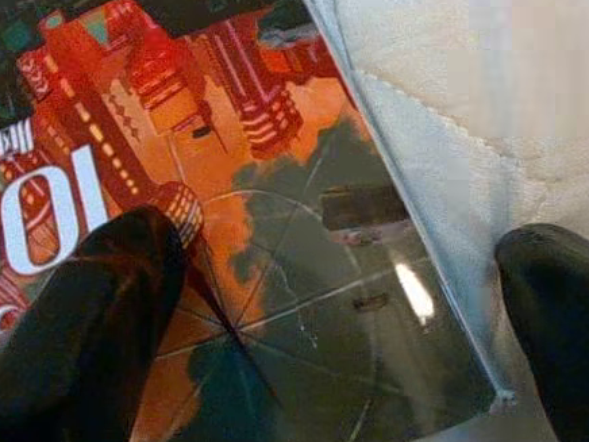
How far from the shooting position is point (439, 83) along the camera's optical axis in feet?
0.360

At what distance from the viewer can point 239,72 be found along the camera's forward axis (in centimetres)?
11.4

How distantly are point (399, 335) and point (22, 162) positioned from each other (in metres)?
0.085

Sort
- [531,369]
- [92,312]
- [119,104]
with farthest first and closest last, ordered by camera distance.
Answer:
1. [119,104]
2. [531,369]
3. [92,312]

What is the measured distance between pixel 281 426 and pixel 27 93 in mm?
88

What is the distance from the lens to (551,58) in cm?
10.7

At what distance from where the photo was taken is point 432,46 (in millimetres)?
110

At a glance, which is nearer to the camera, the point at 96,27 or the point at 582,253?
the point at 582,253

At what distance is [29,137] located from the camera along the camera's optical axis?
118 millimetres

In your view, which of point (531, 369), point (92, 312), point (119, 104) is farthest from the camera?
point (119, 104)

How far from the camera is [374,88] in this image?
11.0 cm

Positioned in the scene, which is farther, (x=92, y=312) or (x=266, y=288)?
(x=266, y=288)

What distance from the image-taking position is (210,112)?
0.114 metres

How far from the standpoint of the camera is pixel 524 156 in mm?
104

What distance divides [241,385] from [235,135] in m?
0.048

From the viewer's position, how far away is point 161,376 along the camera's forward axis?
0.103 meters

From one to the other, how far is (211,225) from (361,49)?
0.155ft

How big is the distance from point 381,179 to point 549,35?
0.044 metres

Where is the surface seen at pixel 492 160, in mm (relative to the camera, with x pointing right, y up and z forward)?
(38, 12, 105)

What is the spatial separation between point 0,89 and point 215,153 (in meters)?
0.053

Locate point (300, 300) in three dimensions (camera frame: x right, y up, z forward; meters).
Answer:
(0.001, -0.015, 0.103)

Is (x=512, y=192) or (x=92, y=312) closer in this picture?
(x=92, y=312)

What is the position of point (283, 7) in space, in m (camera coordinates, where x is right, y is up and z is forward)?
(-0.003, 0.045, 0.115)
